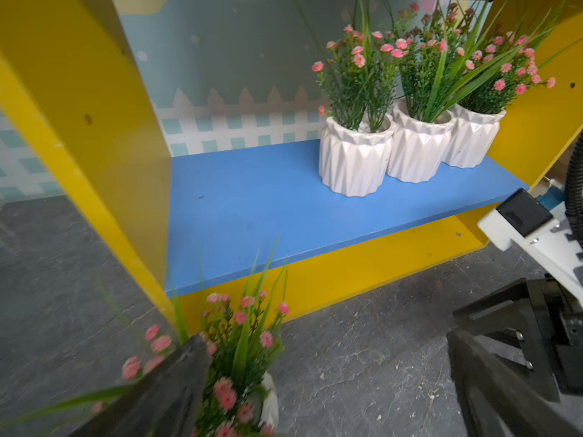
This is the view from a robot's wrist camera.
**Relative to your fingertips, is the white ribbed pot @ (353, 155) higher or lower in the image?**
higher

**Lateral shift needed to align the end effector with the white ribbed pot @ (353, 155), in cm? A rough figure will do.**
3 centimeters right

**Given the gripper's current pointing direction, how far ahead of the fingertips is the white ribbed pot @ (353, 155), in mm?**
~212 millimeters

